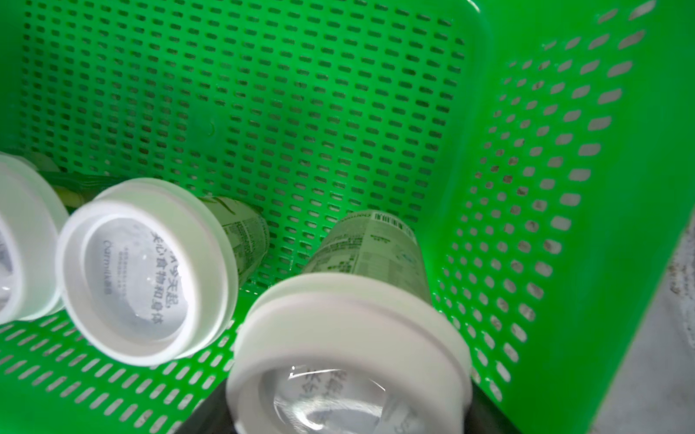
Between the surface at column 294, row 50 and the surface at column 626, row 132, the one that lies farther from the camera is the surface at column 294, row 50.
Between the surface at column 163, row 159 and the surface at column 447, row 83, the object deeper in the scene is the surface at column 163, row 159.
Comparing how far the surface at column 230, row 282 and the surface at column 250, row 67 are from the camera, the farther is the surface at column 250, row 67.
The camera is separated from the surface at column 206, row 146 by 0.19 metres.
